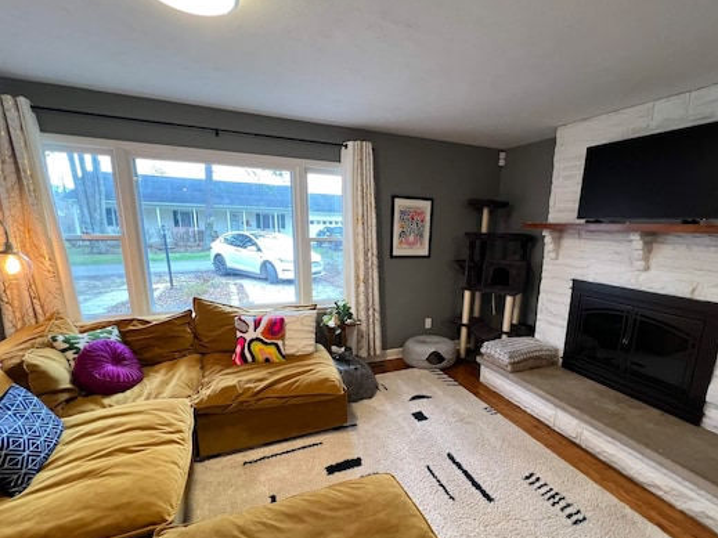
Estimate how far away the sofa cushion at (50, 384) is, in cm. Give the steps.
Endpoints: (29, 350), (72, 401)
Real size ~ 35.0 cm
Apparent size = sqrt((72 - 29)**2 + (401 - 350)**2) = 67 px
Focal length ~ 350 px
Distance = focal length * real size / apparent size = 350 * 35.0 / 67 = 182.8 cm
